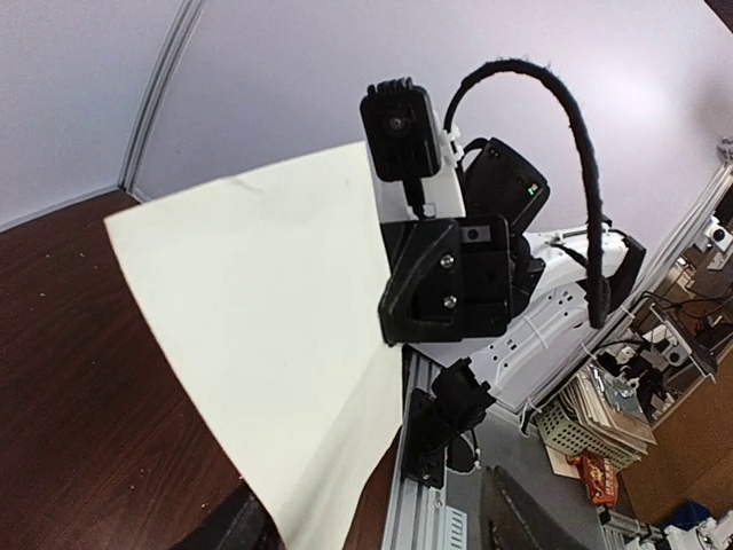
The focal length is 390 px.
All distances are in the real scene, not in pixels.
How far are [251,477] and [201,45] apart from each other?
795 mm

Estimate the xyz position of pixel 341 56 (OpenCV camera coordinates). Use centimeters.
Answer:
(-6.0, -39.3, 57.9)

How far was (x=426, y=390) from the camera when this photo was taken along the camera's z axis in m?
0.697

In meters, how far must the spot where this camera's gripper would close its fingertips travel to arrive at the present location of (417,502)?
0.450

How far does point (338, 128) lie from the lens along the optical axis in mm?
630

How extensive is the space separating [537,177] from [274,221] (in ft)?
0.764

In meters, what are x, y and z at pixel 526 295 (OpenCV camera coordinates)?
(0.133, 0.008, 0.326)

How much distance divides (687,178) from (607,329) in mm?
340

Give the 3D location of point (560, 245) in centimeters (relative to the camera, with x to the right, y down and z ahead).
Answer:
(19.7, -4.4, 38.0)

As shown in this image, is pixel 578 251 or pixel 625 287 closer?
pixel 578 251

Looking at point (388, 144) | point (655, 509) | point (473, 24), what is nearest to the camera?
point (388, 144)

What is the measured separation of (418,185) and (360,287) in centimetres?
9.5

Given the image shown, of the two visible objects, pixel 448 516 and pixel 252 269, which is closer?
pixel 252 269

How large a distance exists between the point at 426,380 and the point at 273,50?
680mm

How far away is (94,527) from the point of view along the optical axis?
23.8cm

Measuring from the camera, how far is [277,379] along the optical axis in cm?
8.3

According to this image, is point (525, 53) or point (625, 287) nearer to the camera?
point (625, 287)

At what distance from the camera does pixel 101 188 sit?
2.108 feet

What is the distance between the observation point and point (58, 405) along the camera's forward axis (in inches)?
11.94

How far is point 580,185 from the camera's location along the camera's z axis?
59.7 cm

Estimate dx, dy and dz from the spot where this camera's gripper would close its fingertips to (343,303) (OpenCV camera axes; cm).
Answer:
(-1.1, -4.8, 2.4)

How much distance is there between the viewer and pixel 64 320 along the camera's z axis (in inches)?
15.07

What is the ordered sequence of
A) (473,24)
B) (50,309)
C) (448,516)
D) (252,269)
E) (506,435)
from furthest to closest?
1. (506,435)
2. (473,24)
3. (448,516)
4. (50,309)
5. (252,269)

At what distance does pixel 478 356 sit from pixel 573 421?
359 mm

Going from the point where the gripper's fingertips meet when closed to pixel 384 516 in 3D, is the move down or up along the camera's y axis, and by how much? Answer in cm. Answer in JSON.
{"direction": "down", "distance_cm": 23.7}

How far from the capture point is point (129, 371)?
39.5 centimetres

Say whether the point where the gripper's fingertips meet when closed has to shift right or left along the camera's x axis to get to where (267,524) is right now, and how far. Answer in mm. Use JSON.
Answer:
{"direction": "left", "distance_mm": 26}
